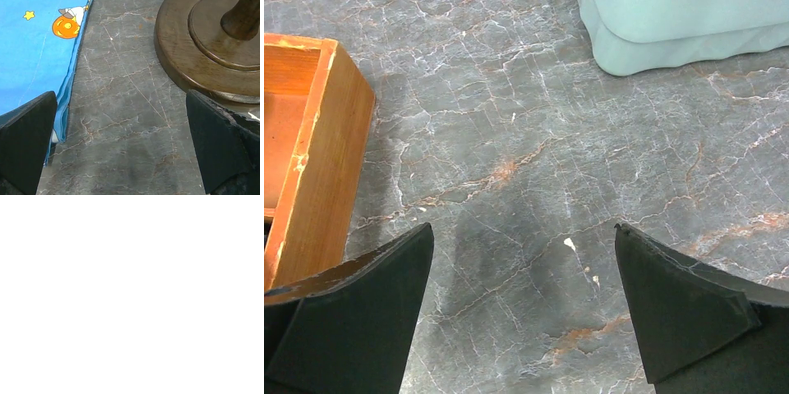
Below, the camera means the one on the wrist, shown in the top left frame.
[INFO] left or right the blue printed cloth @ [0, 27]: left
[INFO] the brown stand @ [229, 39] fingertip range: 12.3 cm
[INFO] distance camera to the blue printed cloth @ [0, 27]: 22.5 cm
